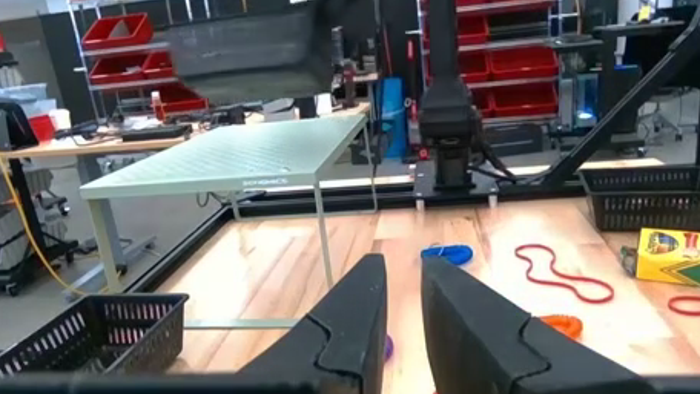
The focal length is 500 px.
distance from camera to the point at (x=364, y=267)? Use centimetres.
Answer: 9.8 centimetres from the camera.
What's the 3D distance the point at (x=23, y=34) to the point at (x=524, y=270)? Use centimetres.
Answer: Looks like 467.6 centimetres.
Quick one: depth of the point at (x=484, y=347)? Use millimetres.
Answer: It's 66 millimetres away.
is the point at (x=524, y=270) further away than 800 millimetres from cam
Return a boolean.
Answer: false
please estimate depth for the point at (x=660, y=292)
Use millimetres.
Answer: Looks like 454 millimetres.
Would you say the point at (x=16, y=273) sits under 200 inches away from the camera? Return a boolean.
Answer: true
